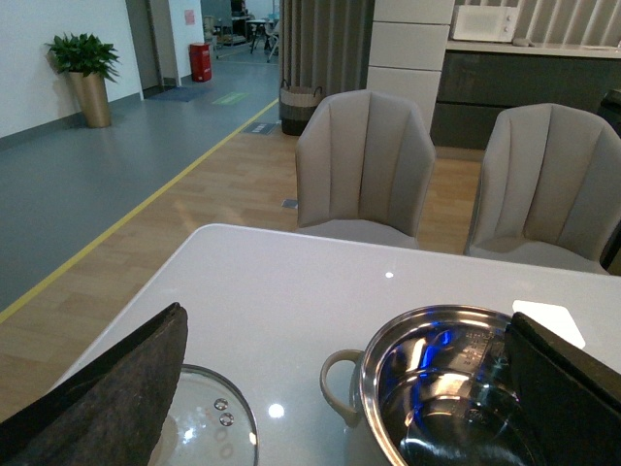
> Determine the distance from the spot at pixel (220, 374) to the spot at pixel (349, 305). Report lengths in m. Answer in a sentence.
I get 0.242 metres.
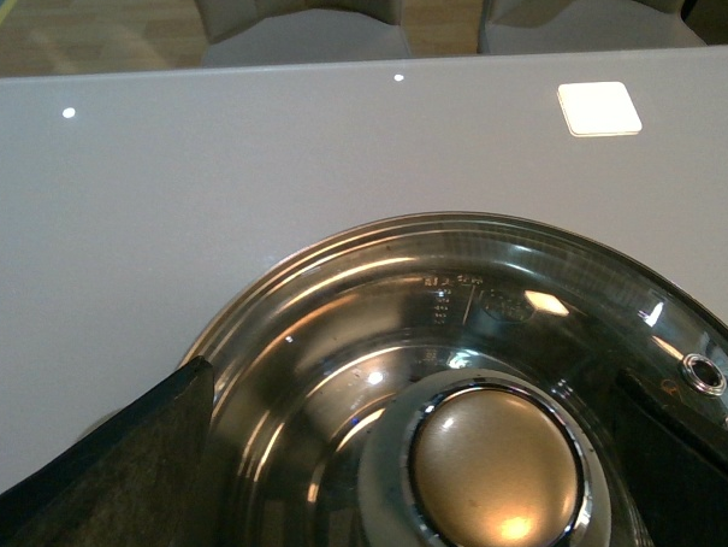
> Determine the distance from the spot at pixel (515, 388) to the spot at pixel (663, 364). Report lengths in m. Answer in a sentence.
I get 0.106 metres.
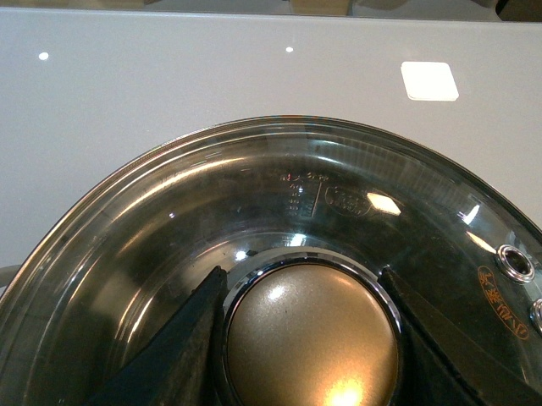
> Determine the distance from the spot at pixel (101, 81) to the spot at pixel (310, 145). Report lengths in m. Answer in a sentence.
I get 0.341 metres.
